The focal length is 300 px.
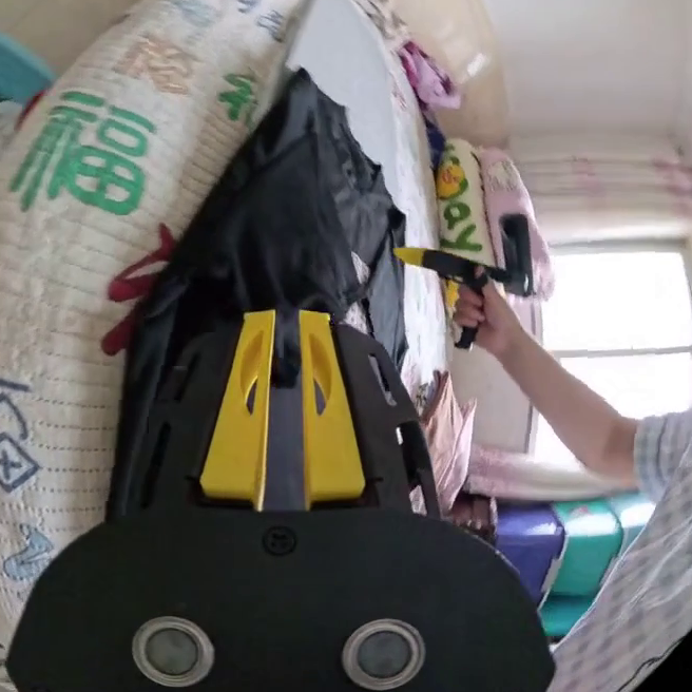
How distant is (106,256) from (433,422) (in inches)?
37.30

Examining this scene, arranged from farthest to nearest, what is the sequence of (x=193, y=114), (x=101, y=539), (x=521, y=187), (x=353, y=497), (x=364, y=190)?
(x=521, y=187)
(x=364, y=190)
(x=193, y=114)
(x=353, y=497)
(x=101, y=539)

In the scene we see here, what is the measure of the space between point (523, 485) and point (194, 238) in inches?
78.90

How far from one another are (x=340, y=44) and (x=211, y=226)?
0.674 m

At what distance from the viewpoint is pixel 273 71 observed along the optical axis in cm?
29.4

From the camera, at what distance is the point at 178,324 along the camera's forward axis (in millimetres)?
190

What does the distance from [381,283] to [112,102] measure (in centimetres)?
49.9

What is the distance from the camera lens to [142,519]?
0.046 m

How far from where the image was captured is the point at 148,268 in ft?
0.590

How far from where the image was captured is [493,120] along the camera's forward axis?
1.839 m

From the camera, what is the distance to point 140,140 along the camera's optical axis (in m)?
0.159

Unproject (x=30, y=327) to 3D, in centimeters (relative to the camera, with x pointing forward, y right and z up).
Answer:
(10.8, -18.4, 0.4)

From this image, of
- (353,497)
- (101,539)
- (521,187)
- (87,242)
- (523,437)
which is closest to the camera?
(101,539)

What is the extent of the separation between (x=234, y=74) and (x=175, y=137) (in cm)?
14.9

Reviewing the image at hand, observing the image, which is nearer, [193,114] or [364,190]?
[193,114]

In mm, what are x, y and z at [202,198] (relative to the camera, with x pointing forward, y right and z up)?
(221, -126, 131)

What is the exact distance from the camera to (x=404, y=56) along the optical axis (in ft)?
3.810

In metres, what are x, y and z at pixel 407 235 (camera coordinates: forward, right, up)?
(0.859, 0.197, 0.327)

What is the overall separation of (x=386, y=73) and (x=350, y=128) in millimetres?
757

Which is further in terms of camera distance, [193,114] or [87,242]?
[193,114]

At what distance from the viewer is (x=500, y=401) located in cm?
189.4

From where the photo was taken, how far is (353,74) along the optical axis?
526 millimetres
